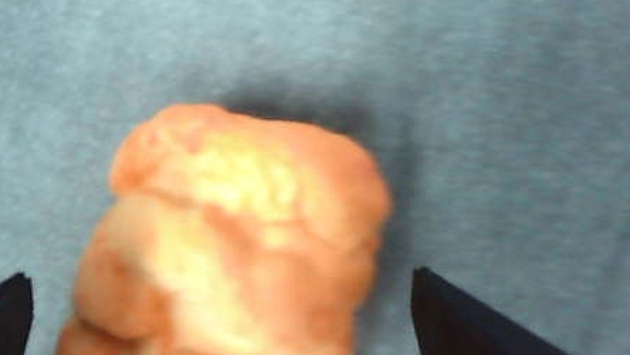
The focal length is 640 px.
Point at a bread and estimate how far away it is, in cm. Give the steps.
Pixel: (227, 269)
Opposite edges: (76, 276), (350, 345)
Apparent span = sqrt((350 - 76)^2 + (345 - 276)^2) = 283 px
Physical span: about 5.3 cm
Depth = focal length * physical span / apparent span = 640 * 5.3 / 283 = 12.0 cm
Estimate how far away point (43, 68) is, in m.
0.164
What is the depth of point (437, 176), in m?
0.152
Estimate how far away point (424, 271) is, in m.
0.119
